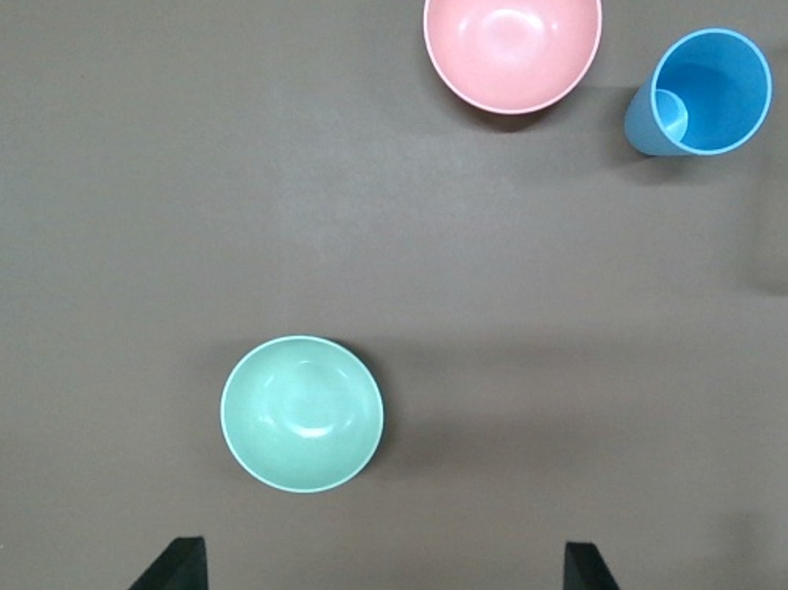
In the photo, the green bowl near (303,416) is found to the left of the gripper.
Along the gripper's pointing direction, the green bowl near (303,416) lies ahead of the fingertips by 0.390 m.
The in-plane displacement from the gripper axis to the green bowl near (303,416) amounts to 0.102 m left and 0.062 m down.
